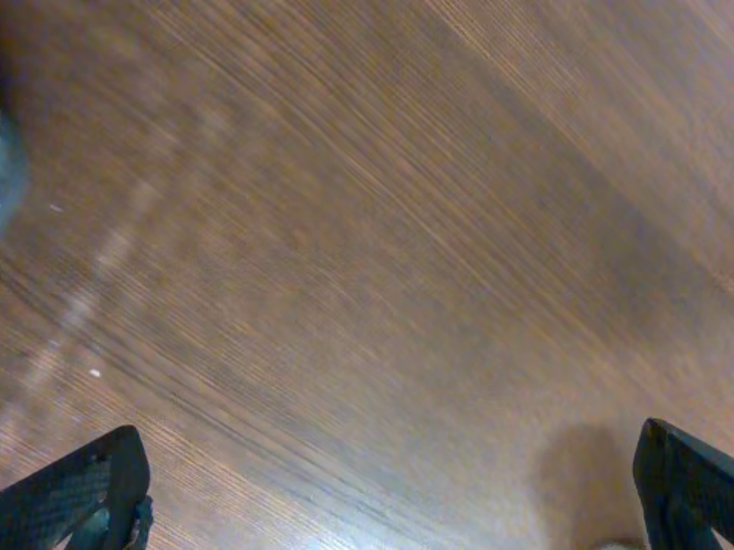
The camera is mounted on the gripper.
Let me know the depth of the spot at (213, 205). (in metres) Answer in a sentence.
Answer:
The spot at (213, 205) has a depth from the camera of 0.279 metres.
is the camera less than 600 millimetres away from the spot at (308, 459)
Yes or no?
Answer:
yes
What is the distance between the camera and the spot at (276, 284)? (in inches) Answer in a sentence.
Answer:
The range from the camera to the spot at (276, 284) is 11.3 inches.
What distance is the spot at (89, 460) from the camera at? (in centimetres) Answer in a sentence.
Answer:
From the lens, the spot at (89, 460) is about 8.0 centimetres away.
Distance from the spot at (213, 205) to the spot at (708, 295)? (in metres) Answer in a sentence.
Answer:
The distance from the spot at (708, 295) to the spot at (213, 205) is 0.328 metres.
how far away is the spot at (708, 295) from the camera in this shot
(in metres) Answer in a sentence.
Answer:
The range from the camera to the spot at (708, 295) is 0.328 metres.
